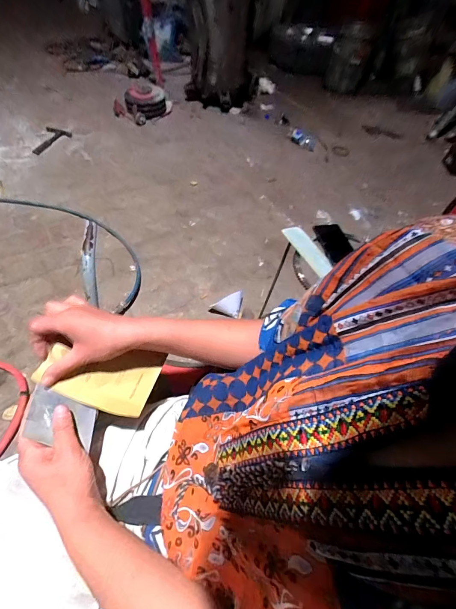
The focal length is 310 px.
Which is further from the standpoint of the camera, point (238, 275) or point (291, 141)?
point (291, 141)

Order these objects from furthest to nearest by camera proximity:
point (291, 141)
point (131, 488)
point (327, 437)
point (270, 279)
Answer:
point (291, 141) > point (270, 279) > point (131, 488) > point (327, 437)

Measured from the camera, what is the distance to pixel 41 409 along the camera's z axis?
1.183 ft

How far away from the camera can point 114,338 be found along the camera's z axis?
1.256 feet

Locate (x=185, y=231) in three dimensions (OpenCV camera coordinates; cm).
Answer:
(-18.5, -31.5, 131.4)

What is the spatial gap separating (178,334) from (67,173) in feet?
4.743

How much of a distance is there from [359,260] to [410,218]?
1433mm

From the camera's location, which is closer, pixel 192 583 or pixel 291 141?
pixel 192 583

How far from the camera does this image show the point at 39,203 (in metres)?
1.341

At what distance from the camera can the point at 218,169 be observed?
157.0 cm

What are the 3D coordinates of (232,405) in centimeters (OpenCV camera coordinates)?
(0.5, 12.5, 38.0)

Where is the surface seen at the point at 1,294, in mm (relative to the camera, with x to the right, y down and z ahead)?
(-801, -34, 1081)

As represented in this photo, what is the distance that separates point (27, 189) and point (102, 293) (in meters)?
0.727

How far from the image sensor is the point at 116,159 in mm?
1579

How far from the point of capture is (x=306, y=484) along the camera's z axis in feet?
0.753

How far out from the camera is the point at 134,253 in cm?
121.9

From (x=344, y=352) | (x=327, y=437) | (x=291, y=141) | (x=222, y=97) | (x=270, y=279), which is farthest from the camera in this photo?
(x=222, y=97)

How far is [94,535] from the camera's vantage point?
30.4 cm

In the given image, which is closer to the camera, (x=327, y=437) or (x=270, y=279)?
(x=327, y=437)

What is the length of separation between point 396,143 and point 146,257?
5.185 feet

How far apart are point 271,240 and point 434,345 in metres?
1.144

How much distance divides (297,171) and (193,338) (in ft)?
4.585

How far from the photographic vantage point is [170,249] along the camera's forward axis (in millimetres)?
1261
